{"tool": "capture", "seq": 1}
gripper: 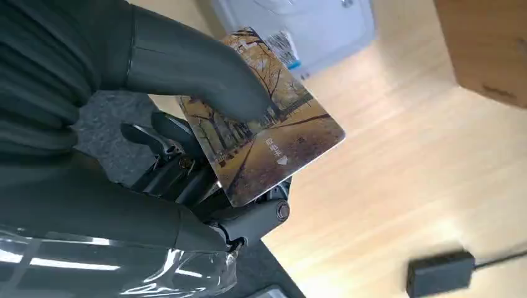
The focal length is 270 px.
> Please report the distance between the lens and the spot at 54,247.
about 60 mm
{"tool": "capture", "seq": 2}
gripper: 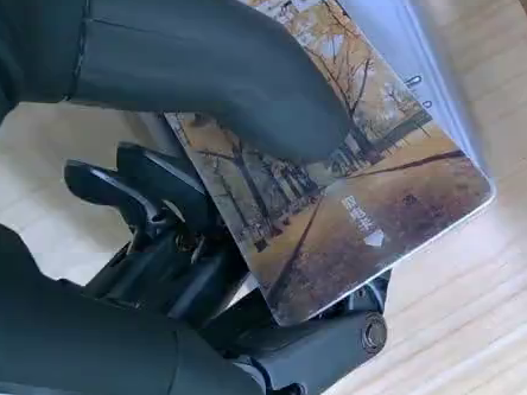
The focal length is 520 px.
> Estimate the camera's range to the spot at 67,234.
about 211 mm
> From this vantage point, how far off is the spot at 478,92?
about 187 mm
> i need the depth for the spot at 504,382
about 205 mm
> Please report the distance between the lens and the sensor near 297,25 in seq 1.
about 187 mm
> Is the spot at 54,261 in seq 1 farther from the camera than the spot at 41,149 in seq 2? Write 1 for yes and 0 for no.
0
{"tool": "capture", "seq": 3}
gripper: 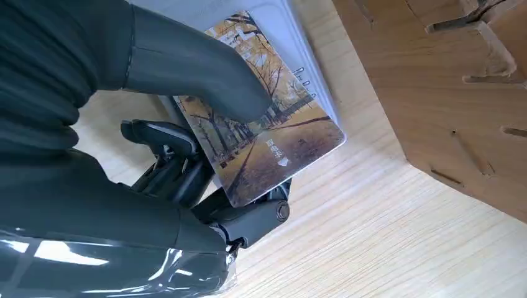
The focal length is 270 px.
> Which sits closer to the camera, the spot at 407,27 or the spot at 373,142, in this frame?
the spot at 407,27
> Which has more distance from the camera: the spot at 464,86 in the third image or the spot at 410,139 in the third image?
the spot at 410,139 in the third image
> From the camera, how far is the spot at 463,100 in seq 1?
about 226 mm
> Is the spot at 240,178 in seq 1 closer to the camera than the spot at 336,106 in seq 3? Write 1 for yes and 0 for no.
1
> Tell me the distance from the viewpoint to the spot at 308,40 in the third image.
about 183 mm
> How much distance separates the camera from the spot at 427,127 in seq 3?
about 163 mm
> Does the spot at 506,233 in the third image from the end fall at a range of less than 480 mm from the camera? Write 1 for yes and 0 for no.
1
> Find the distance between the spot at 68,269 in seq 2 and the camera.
about 214 mm
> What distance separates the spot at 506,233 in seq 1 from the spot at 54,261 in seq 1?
about 418 mm
